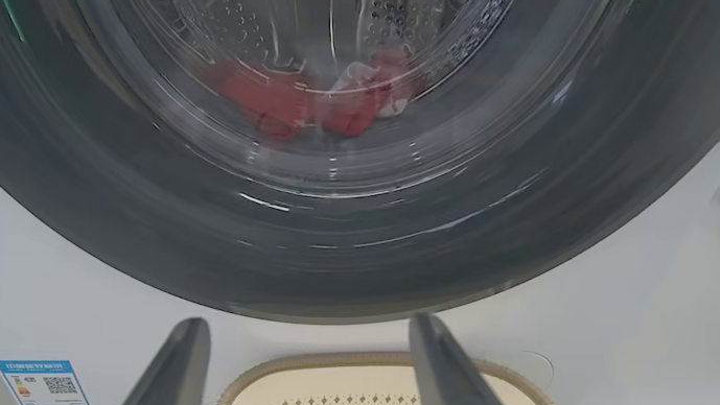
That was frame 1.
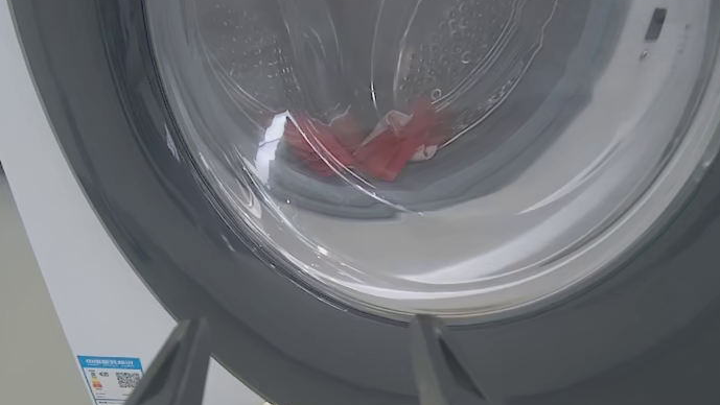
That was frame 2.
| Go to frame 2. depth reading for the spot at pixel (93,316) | 45.4 cm |
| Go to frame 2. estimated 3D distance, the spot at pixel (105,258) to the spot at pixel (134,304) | 5.4 cm |
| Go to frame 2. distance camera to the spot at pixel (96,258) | 42.8 cm |
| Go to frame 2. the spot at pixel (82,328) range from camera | 45.7 cm |
